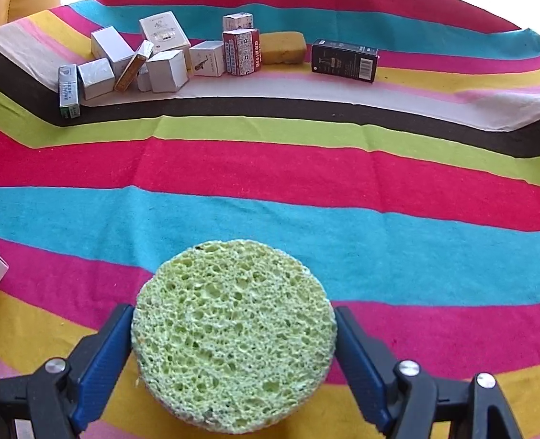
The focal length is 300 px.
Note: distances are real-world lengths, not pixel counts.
From pixel [32, 357] to pixel [118, 99] it is 31.4 centimetres.
From where the picture was taken, pixel [413, 132] is about 26.5 centimetres away.
The distance of pixel [194, 234] from pixel [442, 35] is about 49.8 centimetres.
The distance of pixel [463, 185] from pixel [253, 167] is about 18.4 centimetres.
